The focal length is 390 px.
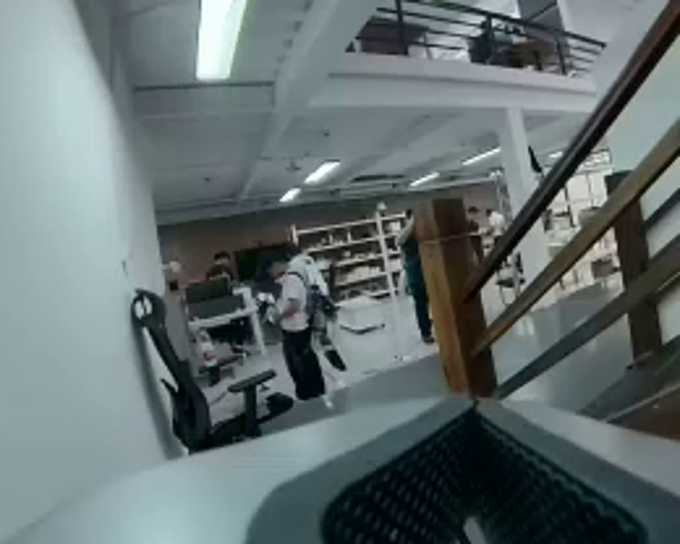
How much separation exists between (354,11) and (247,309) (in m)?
4.523

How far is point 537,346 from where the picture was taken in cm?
356.1

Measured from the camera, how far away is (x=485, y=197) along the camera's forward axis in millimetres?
6103

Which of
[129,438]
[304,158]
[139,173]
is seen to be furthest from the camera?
[304,158]

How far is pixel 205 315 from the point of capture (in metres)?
5.861

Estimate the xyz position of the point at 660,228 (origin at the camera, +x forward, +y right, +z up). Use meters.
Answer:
(1.761, 1.823, 0.204)

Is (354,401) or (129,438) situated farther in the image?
(354,401)

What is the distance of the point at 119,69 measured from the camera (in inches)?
84.38

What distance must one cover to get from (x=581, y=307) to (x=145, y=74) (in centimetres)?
473.9

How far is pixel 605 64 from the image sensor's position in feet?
5.795

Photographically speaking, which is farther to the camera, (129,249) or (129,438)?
(129,249)

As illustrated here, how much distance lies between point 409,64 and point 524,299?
2.938 m

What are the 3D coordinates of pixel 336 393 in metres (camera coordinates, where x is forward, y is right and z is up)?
(3.326, -0.056, -1.004)

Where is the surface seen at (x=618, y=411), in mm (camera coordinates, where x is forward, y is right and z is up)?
(985, 810, -467)

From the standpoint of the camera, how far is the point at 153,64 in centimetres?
245.8

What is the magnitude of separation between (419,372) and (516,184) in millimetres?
2250

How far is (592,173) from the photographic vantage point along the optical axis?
15.430 ft

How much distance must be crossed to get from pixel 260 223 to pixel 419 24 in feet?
12.798

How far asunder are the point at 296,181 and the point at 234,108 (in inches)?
107.19

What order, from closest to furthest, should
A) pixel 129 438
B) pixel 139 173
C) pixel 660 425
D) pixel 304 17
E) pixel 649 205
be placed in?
pixel 660 425 < pixel 129 438 < pixel 649 205 < pixel 304 17 < pixel 139 173

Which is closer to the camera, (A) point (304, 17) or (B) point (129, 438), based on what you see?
(B) point (129, 438)

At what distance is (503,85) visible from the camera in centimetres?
366.7

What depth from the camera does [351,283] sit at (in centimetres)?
613.8
